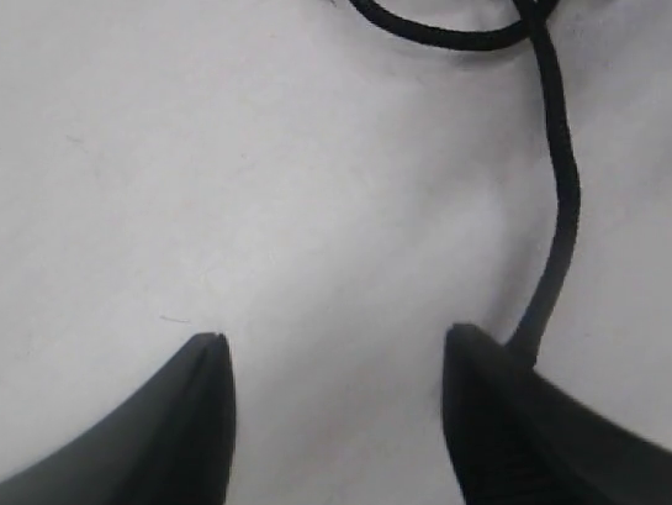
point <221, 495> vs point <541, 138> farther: Point <541, 138>.
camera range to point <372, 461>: 23 cm.
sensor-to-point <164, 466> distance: 8 cm.
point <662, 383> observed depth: 23 cm.
